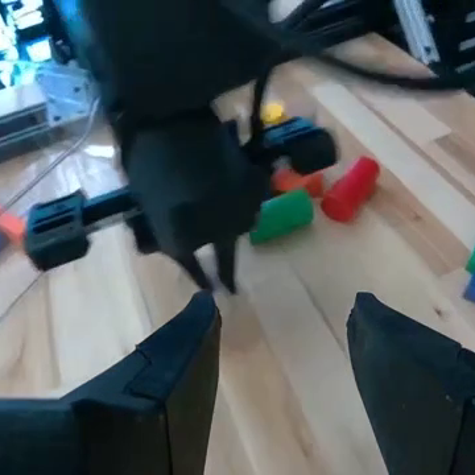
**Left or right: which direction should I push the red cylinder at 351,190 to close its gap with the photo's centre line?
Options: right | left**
left

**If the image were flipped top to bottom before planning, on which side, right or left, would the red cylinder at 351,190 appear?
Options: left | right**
right

